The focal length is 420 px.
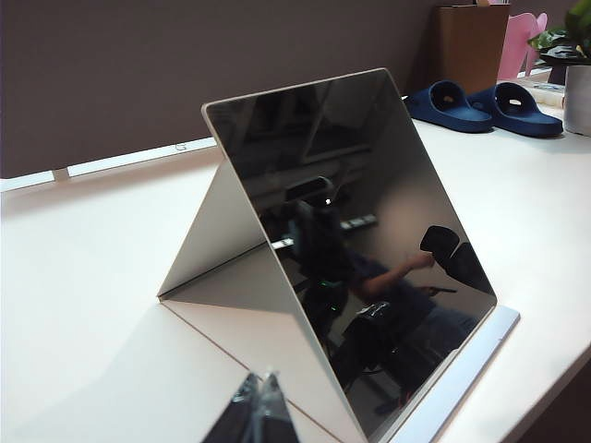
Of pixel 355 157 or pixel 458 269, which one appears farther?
pixel 458 269

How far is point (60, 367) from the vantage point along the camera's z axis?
322mm

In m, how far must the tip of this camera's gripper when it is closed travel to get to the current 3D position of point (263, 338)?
0.26

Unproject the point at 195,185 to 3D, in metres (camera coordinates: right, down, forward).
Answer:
(-0.168, -0.059, 0.654)

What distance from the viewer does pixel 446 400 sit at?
290mm

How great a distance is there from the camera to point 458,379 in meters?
0.30

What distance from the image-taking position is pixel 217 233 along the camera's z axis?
1.206 ft

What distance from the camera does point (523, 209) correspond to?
553 millimetres

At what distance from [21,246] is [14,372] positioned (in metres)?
0.22

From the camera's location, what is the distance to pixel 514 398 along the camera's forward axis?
0.948 feet

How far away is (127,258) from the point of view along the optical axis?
46.3 centimetres

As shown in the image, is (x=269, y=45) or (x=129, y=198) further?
(x=269, y=45)

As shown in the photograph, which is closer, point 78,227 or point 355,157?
point 355,157

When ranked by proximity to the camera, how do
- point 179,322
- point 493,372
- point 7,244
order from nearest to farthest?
point 493,372
point 179,322
point 7,244

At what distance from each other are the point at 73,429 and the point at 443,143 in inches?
29.76

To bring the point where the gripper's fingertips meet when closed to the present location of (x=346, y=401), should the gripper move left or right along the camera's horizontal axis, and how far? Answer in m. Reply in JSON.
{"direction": "right", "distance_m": 0.038}

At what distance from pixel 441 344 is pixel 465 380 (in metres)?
0.04

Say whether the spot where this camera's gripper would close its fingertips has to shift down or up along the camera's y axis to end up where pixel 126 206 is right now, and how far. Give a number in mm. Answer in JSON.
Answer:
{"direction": "up", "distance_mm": 61}

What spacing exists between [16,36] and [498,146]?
806mm

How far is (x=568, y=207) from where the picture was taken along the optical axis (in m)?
0.56

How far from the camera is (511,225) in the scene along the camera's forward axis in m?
0.52

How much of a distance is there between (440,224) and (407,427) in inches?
7.11

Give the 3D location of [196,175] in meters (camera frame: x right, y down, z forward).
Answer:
(-0.177, -0.077, 0.692)

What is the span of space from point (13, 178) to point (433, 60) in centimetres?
98.0

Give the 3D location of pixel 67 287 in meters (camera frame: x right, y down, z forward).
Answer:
(-0.233, 0.064, 0.418)

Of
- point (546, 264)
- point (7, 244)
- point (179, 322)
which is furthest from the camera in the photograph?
point (7, 244)

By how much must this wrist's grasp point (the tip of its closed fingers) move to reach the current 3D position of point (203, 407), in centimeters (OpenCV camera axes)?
(-5.9, 8.9, 19.3)
